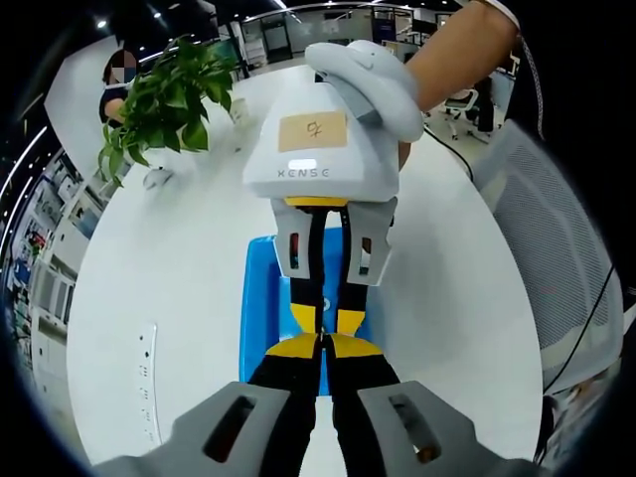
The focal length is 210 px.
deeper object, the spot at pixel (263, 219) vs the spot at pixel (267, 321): The spot at pixel (263, 219).
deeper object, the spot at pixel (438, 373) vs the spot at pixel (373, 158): The spot at pixel (438, 373).
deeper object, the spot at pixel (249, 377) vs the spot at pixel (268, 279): The spot at pixel (268, 279).
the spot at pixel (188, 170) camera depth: 464 millimetres.
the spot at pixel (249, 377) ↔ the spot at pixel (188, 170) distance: 529 millimetres.
